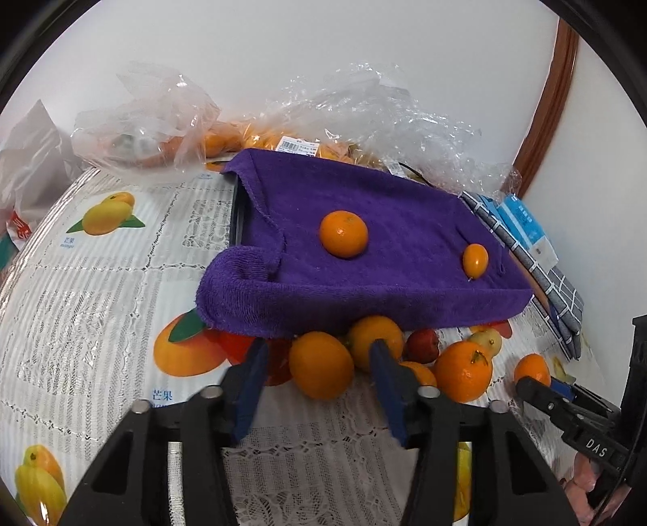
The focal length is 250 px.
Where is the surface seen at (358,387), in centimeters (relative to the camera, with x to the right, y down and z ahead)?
(2.3, 6.3, 13.5)

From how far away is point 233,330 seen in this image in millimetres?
130

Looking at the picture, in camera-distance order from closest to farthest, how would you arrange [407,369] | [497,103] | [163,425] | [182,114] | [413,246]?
[163,425] < [407,369] < [182,114] < [413,246] < [497,103]

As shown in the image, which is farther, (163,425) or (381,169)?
(381,169)

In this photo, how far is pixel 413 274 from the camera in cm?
21.7

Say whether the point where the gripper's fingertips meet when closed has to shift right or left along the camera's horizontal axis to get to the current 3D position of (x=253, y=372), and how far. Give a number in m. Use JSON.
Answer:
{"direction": "left", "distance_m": 0.025}

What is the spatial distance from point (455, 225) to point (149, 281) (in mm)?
370

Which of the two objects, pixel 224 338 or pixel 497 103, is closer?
pixel 224 338

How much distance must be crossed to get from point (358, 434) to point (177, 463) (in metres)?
0.096

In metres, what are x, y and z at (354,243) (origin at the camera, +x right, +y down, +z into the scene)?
(0.028, -0.029, 0.190)

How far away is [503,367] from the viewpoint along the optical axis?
0.568 ft

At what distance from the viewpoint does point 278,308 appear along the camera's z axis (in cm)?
12.5

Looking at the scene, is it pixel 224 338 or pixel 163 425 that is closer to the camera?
pixel 163 425

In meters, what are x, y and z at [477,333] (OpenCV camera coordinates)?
(0.125, 0.042, 0.164)

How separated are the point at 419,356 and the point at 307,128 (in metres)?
0.357

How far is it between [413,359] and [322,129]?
1.175ft

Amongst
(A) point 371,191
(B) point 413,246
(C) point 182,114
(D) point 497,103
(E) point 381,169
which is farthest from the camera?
(D) point 497,103

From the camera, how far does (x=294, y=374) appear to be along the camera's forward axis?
0.385 ft

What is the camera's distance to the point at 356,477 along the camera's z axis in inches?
3.79

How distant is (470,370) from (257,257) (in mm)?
143

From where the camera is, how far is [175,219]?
0.187 meters

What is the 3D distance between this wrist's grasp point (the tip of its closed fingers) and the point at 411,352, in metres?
0.065

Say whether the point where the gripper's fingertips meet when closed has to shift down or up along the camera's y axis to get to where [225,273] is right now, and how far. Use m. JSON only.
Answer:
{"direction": "up", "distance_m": 0.038}

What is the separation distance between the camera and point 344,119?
0.354 meters

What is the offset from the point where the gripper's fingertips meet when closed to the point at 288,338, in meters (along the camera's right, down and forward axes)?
(-0.018, -0.002, 0.009)

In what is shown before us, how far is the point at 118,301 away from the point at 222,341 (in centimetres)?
8.0

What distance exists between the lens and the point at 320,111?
343 millimetres
